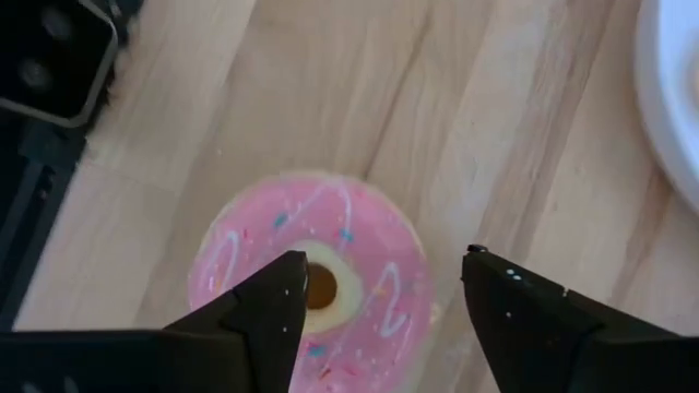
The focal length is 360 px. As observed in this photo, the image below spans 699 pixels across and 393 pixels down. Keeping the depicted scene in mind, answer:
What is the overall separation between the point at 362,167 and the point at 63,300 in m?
0.134

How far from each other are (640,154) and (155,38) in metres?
0.208

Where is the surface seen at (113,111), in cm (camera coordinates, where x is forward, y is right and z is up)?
(14.7, -10.0, 3.6)

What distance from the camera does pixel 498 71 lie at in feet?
0.480

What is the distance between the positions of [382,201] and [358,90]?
5.2 centimetres

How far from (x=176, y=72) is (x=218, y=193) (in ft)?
0.179

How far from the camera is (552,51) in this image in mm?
147

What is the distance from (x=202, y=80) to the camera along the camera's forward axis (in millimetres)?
147

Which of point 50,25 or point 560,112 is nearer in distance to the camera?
point 50,25

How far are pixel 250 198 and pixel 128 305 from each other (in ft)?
0.243

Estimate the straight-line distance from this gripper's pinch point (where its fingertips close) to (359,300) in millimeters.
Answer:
18

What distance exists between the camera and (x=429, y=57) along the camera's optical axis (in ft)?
0.482

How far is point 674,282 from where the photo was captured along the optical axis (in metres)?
0.142

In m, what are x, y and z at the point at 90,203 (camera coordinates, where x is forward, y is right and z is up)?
(0.145, -0.108, -0.002)

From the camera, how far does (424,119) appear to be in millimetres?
146

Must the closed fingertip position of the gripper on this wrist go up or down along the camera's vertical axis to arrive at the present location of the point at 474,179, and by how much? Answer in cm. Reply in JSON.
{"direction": "up", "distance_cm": 2.6}

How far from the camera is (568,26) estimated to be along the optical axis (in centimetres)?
14.7

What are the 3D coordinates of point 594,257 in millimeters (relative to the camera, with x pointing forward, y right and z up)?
(142, 99, -24)

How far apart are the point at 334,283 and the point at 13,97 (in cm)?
11.8

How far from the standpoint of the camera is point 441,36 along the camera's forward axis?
14.7 cm

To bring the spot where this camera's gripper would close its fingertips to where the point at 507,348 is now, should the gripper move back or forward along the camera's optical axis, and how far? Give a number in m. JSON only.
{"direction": "back", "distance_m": 0.032}

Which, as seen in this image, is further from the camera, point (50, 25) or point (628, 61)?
point (628, 61)

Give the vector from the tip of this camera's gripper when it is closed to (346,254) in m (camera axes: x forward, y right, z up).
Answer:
(0.006, -0.012, 0.000)

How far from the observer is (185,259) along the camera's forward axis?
0.470 ft
